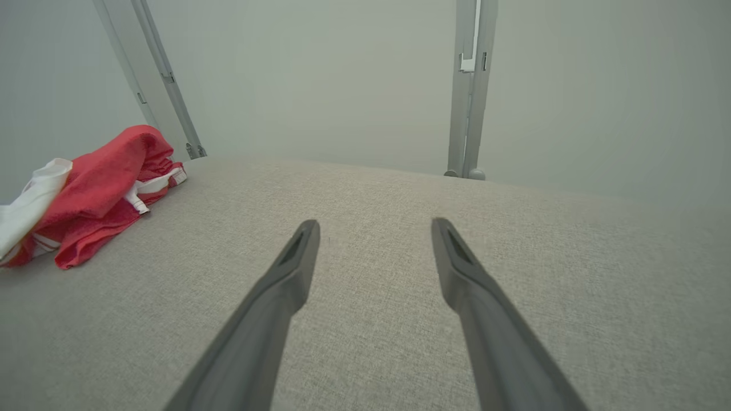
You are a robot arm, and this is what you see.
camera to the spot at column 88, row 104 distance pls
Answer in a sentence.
It's roughly 81.1 cm from the lens.
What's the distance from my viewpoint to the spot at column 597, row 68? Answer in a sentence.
It's 50.4 cm away.
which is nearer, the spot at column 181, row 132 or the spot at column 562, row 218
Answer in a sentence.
Pretty sure it's the spot at column 562, row 218.
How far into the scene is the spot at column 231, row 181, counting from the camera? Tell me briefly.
Depth: 45.8 cm.
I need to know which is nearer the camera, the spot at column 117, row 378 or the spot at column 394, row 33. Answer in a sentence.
The spot at column 117, row 378 is the nearer one.
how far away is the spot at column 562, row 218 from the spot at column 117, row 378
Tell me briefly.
Approximately 43.2 cm.
